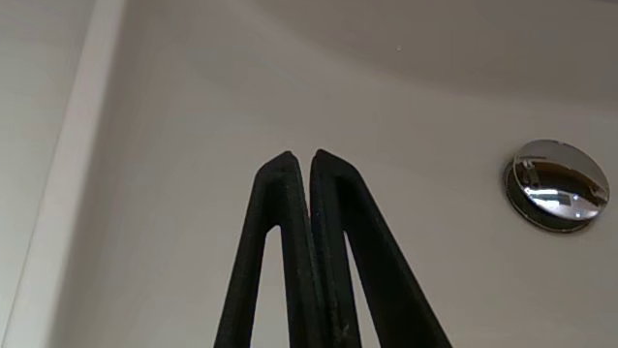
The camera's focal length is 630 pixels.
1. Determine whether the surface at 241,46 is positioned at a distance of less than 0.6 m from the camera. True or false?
true
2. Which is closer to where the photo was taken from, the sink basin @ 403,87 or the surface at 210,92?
surface at 210,92
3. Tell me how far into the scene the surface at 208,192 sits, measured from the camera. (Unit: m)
0.358
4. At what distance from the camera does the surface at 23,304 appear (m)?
0.239
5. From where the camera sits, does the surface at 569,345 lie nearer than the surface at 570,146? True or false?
true
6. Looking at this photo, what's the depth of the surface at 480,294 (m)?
0.404
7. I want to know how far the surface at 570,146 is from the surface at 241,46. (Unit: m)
0.245
